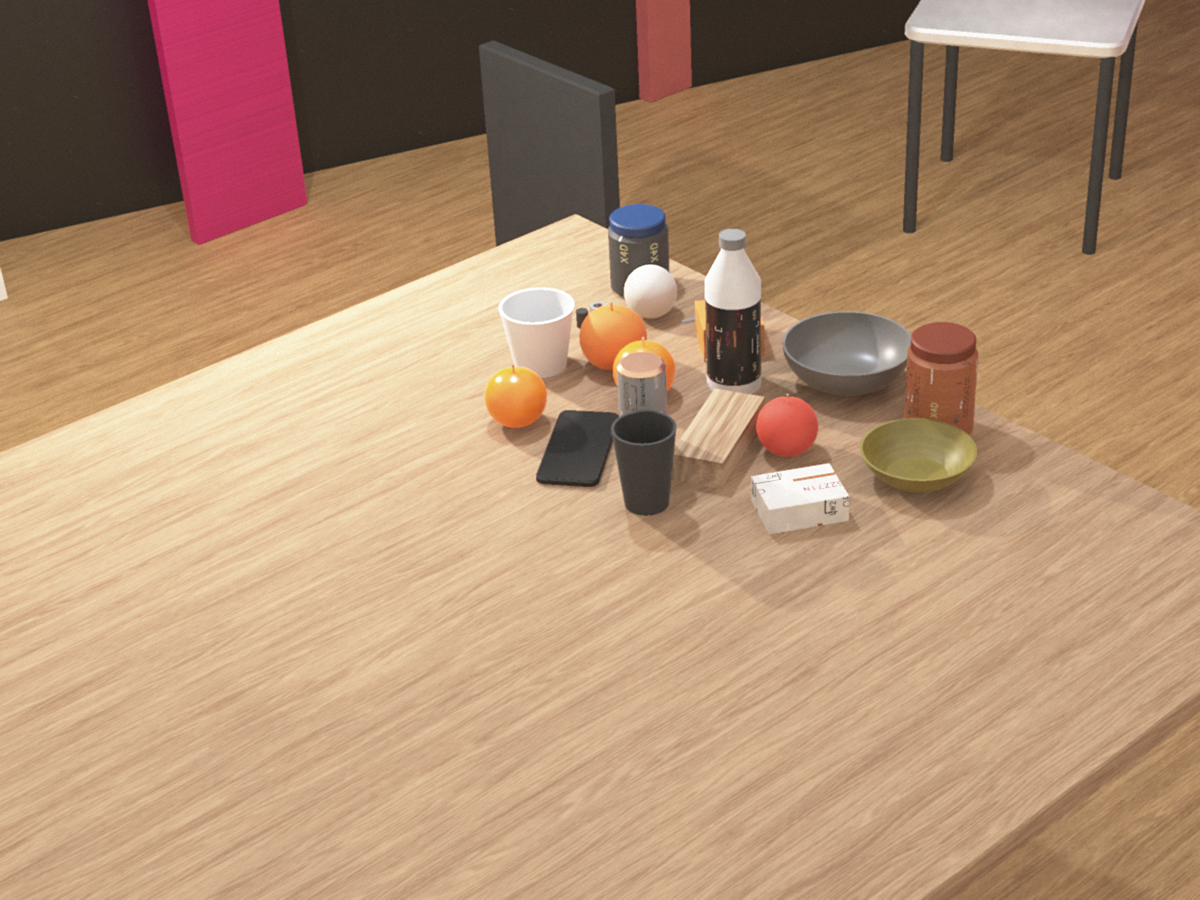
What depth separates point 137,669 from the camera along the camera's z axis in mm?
1881

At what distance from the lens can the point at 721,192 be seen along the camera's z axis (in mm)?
4343

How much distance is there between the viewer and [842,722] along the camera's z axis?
176.6cm

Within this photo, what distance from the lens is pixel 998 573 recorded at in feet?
6.381

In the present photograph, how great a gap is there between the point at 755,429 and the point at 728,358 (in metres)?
0.103

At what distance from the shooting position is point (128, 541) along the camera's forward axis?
206.7 cm

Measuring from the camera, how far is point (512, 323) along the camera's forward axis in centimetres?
227.2

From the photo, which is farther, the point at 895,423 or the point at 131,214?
the point at 131,214

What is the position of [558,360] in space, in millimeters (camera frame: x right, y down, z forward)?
(-50, -108, 2309)

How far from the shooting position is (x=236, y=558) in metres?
2.031

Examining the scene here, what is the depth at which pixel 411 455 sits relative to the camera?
7.167 ft

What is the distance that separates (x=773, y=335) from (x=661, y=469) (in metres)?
0.413

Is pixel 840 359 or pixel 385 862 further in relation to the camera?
pixel 840 359

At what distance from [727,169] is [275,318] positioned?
3.770 ft

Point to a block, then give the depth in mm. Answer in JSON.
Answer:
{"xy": [717, 439], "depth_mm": 2118}

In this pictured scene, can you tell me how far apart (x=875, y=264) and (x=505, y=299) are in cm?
184.5

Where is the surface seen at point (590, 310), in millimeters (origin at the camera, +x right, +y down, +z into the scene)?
(-12, -177, 2443)

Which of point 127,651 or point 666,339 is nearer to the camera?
point 127,651

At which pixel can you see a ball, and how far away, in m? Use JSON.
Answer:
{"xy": [650, 291], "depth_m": 2.384}
